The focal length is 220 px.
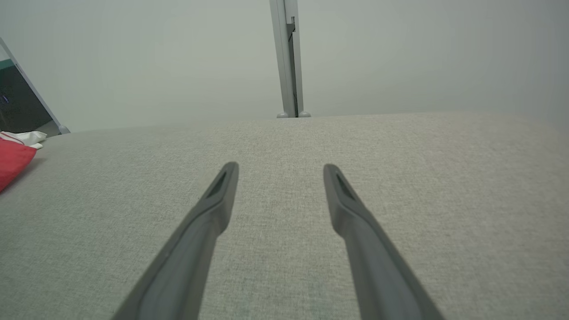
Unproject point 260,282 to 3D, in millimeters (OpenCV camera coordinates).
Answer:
(-17, 93, 159)

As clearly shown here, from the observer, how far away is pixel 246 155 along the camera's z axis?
296 mm

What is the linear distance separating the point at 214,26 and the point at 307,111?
35.5 cm

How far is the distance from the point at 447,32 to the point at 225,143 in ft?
1.937

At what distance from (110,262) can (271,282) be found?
5.72 inches

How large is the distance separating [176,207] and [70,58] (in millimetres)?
831

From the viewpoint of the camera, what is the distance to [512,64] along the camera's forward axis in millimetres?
521

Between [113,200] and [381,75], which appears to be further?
[381,75]

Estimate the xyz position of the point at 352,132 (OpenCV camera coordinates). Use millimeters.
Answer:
(103, -37, 324)

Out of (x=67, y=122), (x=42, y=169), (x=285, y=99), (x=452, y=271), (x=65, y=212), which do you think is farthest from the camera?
(x=67, y=122)

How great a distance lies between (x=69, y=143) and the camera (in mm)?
439

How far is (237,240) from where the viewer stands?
188mm

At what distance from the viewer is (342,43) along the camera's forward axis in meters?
0.568

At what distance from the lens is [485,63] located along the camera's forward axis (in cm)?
53.3

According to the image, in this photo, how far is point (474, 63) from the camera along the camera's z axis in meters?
0.537

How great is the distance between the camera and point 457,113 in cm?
35.1

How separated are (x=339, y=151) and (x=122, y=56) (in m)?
0.749

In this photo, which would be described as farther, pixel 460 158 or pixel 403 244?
pixel 460 158

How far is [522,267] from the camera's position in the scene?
5.69 inches

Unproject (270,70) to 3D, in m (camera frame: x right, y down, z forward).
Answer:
(-0.037, -0.254, 0.635)

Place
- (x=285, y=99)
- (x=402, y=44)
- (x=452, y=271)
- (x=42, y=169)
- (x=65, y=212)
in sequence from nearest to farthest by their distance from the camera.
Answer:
(x=452, y=271) → (x=65, y=212) → (x=42, y=169) → (x=402, y=44) → (x=285, y=99)

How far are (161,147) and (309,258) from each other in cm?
29.8

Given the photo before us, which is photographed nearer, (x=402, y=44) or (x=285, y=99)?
(x=402, y=44)
